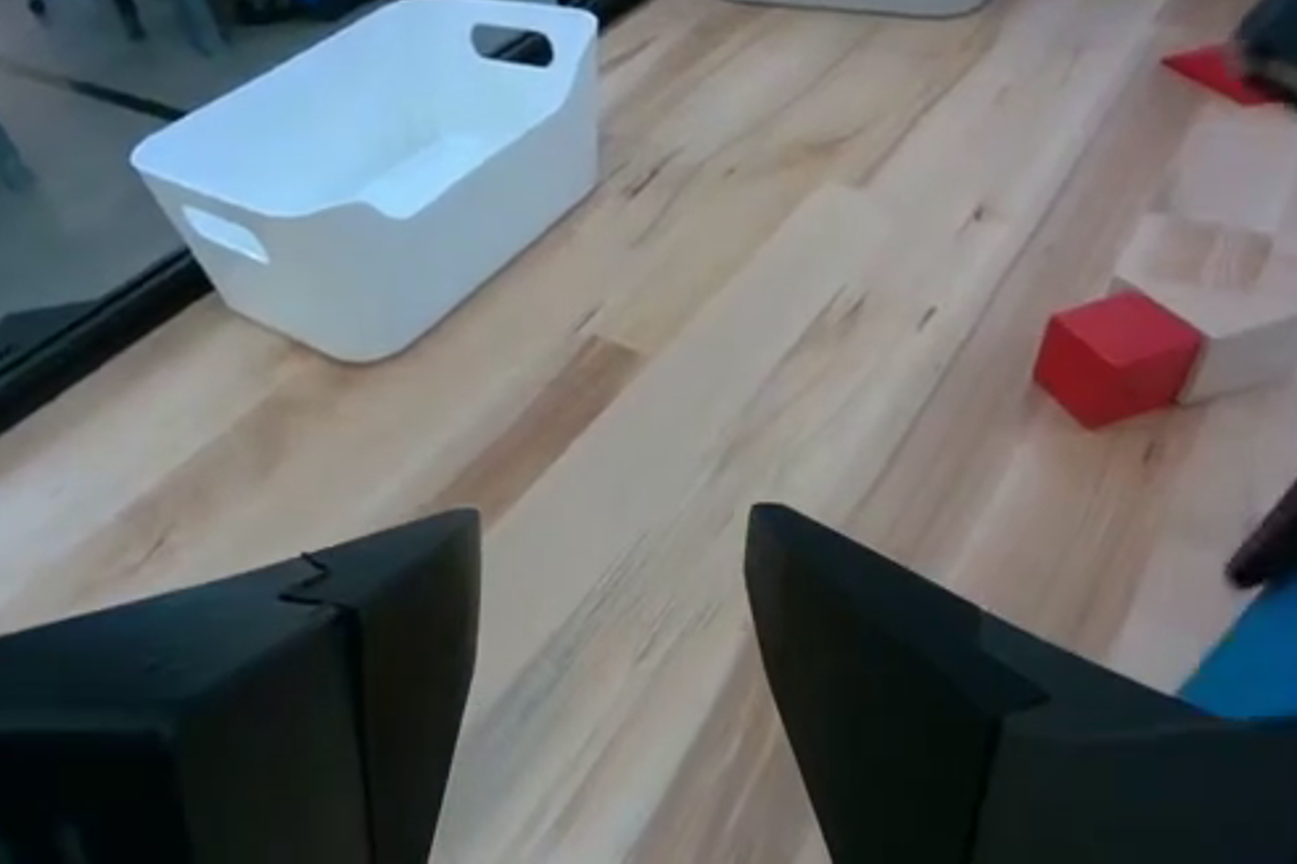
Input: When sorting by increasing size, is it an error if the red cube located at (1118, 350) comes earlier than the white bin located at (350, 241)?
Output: no
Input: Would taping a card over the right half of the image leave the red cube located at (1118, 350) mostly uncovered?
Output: no
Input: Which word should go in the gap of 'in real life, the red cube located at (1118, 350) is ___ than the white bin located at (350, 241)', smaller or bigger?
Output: smaller
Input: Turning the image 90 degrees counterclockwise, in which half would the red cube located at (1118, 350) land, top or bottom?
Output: top
